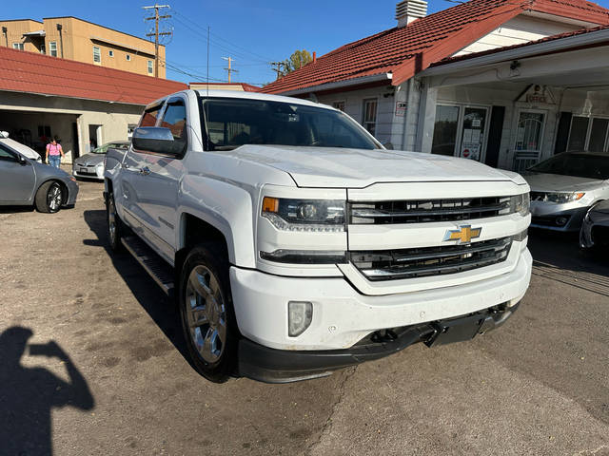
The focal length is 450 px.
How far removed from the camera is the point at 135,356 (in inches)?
130

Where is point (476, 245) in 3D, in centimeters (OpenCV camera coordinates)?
(103, 11, 270)

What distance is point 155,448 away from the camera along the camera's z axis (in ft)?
7.73

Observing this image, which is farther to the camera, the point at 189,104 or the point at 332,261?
the point at 189,104

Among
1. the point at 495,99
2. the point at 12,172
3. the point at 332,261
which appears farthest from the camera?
the point at 495,99

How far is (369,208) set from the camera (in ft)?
7.50

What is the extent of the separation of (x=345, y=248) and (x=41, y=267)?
4700mm

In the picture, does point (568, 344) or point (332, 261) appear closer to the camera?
point (332, 261)

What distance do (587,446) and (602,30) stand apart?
6.27 metres

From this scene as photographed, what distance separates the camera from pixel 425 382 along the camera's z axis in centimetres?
306

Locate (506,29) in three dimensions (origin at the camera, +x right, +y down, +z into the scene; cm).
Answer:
(497, -488, 1106)

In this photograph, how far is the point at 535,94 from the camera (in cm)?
1128

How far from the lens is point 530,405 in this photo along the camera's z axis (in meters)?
2.82

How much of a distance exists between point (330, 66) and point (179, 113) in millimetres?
10982

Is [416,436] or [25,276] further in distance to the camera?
[25,276]

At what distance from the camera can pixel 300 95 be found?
13.7 metres

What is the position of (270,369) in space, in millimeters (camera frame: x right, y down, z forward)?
(-172, 719, 2289)

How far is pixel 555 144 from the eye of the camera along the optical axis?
12.2m

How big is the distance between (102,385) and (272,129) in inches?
90.0

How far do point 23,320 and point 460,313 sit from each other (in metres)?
3.55

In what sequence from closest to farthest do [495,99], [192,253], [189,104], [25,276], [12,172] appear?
[192,253] < [189,104] < [25,276] < [12,172] < [495,99]

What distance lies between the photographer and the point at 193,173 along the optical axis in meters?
3.08

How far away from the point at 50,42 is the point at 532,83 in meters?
39.6
